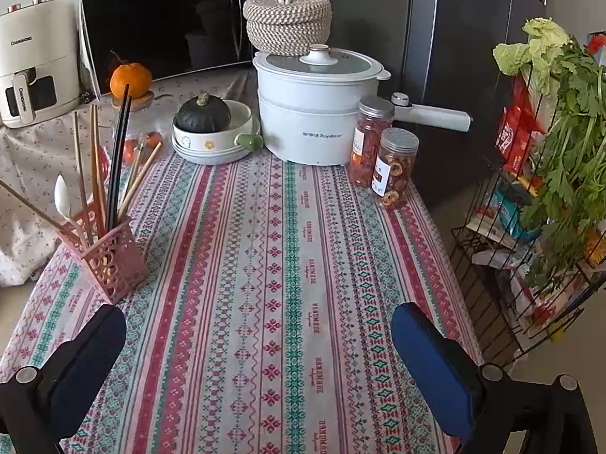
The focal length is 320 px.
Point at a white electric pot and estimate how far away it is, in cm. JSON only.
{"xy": [308, 98], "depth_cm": 46.3}
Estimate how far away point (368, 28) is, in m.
0.631
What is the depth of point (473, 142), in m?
0.818
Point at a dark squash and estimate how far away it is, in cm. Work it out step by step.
Location: (205, 114)
Endpoints: (177, 112), (230, 112)
Size in pixels = 230 - 177 = 53 px
True size ≈ 9.7 cm
Depth = focal length · true size / size in pixels = 320 · 9.7 / 53 = 58.6 cm
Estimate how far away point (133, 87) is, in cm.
51.2
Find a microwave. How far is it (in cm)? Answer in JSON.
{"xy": [176, 21], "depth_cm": 57.6}
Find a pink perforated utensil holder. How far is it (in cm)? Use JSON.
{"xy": [116, 263], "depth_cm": 34.2}
